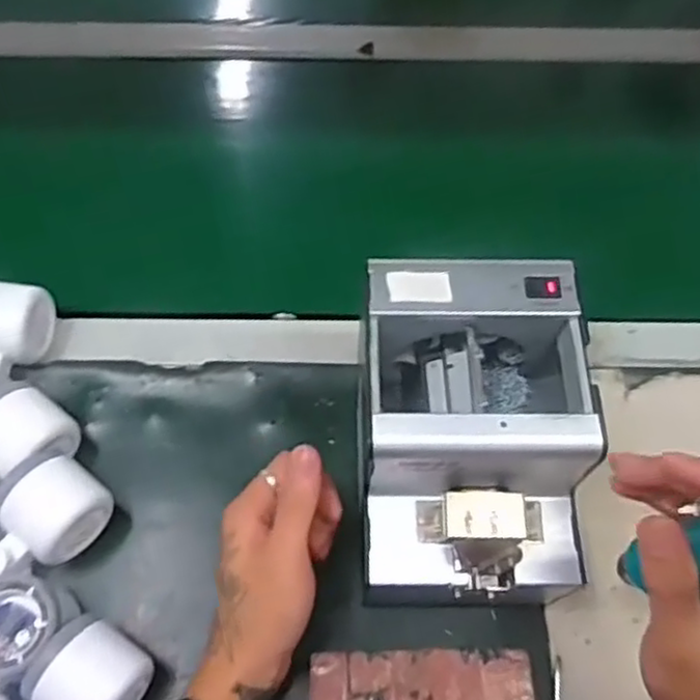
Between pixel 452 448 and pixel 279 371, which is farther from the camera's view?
pixel 279 371

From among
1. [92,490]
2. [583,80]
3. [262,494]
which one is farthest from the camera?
[583,80]

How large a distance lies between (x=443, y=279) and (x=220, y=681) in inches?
10.05

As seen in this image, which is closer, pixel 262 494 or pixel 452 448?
pixel 452 448

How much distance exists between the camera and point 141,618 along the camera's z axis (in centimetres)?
48.1

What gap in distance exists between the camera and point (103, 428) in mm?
531

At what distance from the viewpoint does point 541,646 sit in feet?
1.550

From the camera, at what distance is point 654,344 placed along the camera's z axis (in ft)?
1.860

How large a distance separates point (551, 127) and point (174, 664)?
1.168 metres

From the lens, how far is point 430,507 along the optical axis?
43.0 centimetres

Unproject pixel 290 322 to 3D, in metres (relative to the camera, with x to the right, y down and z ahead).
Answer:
(-0.047, -0.022, 0.574)

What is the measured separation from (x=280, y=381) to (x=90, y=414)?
14.1 cm

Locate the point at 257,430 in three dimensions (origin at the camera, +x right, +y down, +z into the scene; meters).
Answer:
(-0.067, 0.059, 0.530)

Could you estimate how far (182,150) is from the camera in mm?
876

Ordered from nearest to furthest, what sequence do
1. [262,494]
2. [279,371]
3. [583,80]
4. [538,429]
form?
1. [538,429]
2. [262,494]
3. [279,371]
4. [583,80]

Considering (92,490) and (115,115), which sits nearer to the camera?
(92,490)

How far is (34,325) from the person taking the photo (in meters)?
0.539

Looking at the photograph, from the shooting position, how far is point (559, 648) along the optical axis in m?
0.475

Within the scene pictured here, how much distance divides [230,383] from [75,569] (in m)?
0.165

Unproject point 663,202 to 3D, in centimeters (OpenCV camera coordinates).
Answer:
(55.9, -26.3, 132.3)

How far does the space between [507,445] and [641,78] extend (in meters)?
1.057

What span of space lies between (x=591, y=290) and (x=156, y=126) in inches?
36.31

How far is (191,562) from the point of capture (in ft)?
1.630
